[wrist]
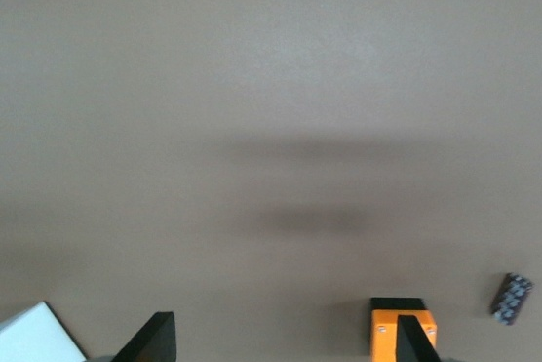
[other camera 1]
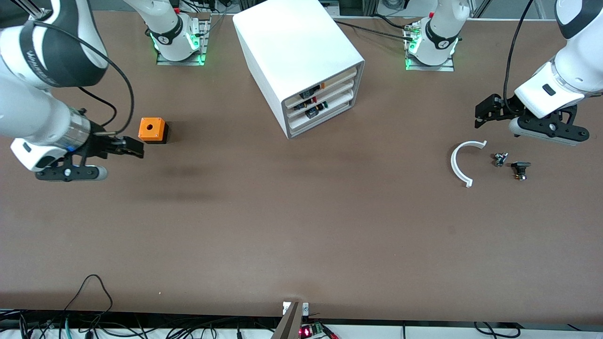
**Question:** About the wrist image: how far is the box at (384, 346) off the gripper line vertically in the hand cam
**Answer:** Target offset 0.171 m down.

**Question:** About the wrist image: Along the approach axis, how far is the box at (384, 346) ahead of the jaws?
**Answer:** About 0.281 m along the axis.

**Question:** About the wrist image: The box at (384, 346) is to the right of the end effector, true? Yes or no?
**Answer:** yes

